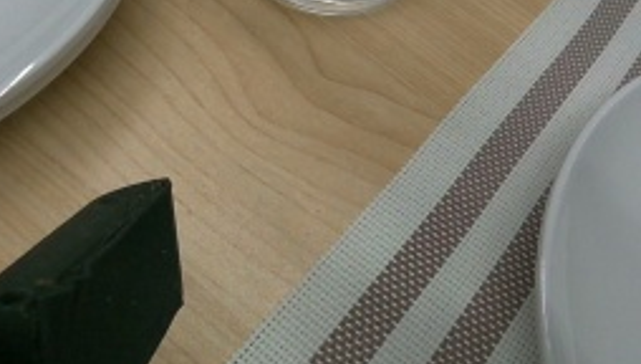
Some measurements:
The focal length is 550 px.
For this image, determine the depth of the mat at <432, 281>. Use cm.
It's 14.2 cm away.
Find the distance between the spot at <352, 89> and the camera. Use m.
Roughly 0.172 m.
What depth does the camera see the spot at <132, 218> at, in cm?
Somewhere near 7.9 cm.
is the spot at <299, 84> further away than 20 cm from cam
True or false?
False.
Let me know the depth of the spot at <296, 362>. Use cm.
The depth is 13.1 cm.
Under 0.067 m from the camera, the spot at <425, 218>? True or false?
False.
